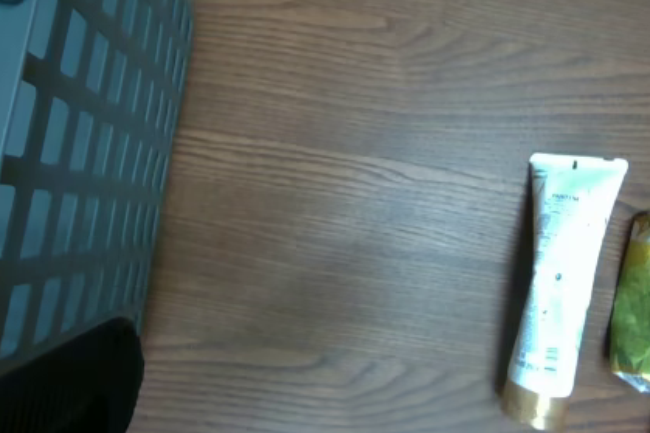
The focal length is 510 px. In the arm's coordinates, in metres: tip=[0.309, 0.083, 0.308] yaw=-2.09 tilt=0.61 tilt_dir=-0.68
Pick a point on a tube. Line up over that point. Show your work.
Tube: pixel (576, 180)
Spot straight below the gripper: (353, 266)
Error right in the image ≈ 0.173 m
Error up in the image ≈ 0.069 m
Image right, in the arm's axes = (cos(yaw), sin(yaw)) = (cos(-2.09), sin(-2.09)) = (-0.496, -0.868)
Image up, in the arm's axes = (-sin(yaw), cos(yaw)) = (0.868, -0.496)
Move = error right × image right + error up × image up = 0.173 × (-0.496, -0.868) + 0.069 × (0.868, -0.496) = (-0.026, -0.184) m
New position = tip + move = (0.309, 0.083) + (-0.026, -0.184) = (0.283, -0.101) m
Length of the move = √((-0.026)² + (-0.184)²) = 0.186 m
Lined up before the move (within 0.02 m)? 0.186 ≥ 0.02, so no
